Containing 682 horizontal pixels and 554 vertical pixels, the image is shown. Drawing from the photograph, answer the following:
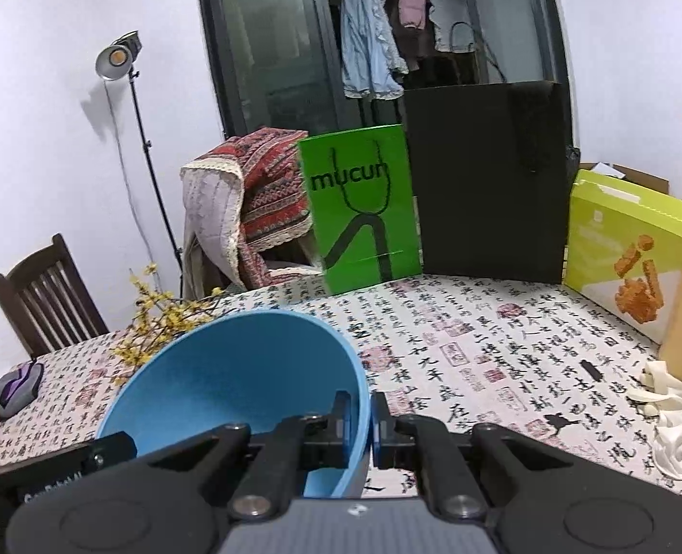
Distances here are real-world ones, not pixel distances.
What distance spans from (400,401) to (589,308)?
337mm

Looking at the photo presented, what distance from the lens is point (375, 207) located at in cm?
59.3

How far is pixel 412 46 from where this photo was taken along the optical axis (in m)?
2.447

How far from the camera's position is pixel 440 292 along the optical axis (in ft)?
1.903

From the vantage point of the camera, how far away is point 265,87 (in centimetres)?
181.0

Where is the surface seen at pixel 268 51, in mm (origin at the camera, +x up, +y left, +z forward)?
(1296, 421, 1729)

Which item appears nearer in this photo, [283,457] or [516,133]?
[283,457]

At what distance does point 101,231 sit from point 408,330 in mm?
1543

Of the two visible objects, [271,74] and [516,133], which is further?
[271,74]

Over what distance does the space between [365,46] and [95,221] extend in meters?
2.130

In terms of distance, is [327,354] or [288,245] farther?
[288,245]

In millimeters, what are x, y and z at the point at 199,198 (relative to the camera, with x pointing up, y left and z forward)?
(258, 452, 1072)

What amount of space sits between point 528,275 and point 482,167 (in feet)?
0.650

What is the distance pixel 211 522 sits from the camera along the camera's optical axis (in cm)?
4.6

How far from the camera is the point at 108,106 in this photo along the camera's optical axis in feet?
4.707

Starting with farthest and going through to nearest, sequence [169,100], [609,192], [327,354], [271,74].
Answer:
[271,74] → [169,100] → [609,192] → [327,354]

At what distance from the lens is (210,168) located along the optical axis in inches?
41.86

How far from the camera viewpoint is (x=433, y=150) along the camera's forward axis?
54.5cm

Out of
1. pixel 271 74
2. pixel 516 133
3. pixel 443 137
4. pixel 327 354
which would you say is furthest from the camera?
pixel 271 74

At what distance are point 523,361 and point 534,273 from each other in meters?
0.218

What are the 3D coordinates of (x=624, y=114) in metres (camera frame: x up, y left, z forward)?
(1.291, -2.049, 1.827)

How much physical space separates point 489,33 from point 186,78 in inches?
74.45

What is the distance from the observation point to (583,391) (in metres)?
0.318
